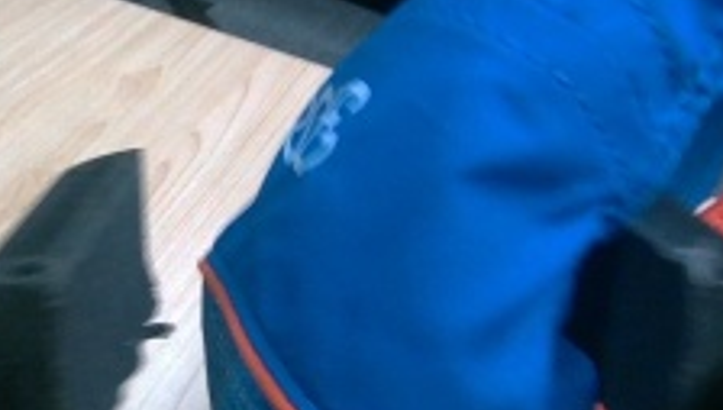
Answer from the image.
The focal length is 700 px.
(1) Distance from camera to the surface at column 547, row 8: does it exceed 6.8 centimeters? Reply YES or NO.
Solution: YES
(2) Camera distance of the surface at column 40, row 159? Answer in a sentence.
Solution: Its depth is about 41.0 centimeters.
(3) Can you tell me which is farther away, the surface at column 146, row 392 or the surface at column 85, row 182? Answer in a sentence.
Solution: The more distant is the surface at column 146, row 392.
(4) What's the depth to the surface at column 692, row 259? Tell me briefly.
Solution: Roughly 7.4 centimeters from the viewpoint.
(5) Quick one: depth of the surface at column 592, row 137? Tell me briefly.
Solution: Roughly 8.9 centimeters from the viewpoint.
